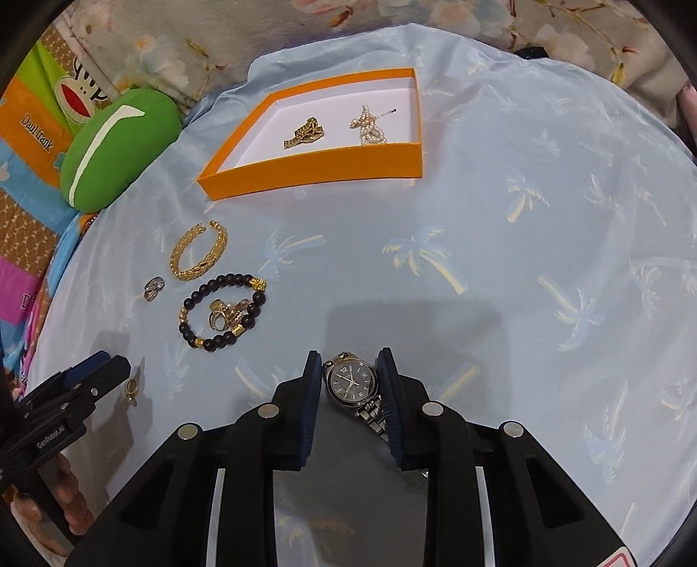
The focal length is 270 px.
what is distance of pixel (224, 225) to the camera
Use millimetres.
About 211 millimetres from the camera.
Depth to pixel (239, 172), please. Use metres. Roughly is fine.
Pixel (239, 172) sits about 0.20 metres away.
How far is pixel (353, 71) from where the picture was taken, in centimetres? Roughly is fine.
Around 30 centimetres.
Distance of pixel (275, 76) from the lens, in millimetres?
Roughly 343 millimetres from the viewpoint.
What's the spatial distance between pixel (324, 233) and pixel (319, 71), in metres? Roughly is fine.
Straight line: 0.36 metres.
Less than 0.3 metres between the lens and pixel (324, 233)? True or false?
true
